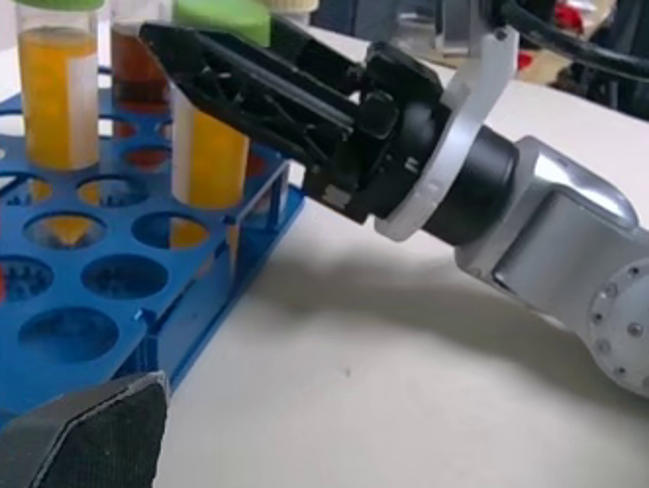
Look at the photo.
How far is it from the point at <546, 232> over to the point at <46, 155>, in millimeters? Estimated: 200 millimeters.
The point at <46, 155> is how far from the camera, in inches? 12.5 inches from the camera.
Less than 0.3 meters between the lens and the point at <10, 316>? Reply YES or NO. YES
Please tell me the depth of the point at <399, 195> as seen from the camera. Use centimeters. 28.8 centimeters, roughly.
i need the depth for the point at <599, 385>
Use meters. Roughly 0.308 meters from the viewpoint.
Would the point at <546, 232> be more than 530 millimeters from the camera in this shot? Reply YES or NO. NO
